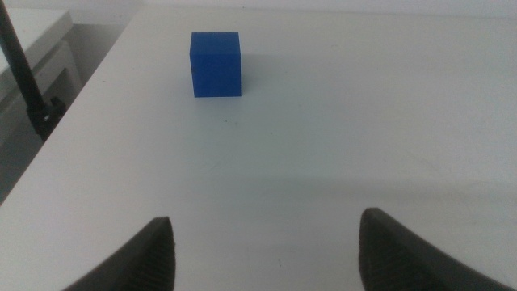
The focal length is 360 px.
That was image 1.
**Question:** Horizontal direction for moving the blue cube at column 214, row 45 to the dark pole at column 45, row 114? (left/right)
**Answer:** Left

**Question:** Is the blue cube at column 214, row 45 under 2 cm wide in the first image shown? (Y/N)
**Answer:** N

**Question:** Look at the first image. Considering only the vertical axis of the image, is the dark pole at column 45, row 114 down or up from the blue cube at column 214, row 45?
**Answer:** Down

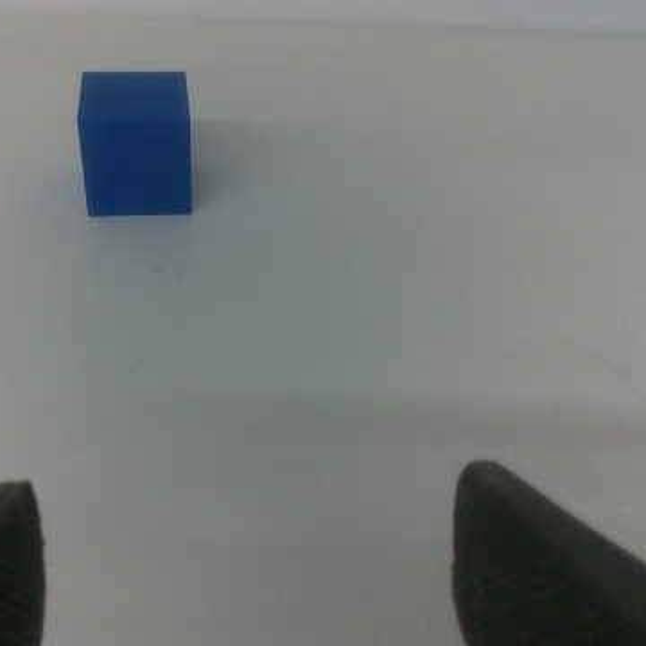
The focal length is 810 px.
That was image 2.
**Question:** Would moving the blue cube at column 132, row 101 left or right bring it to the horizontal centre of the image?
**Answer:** Right

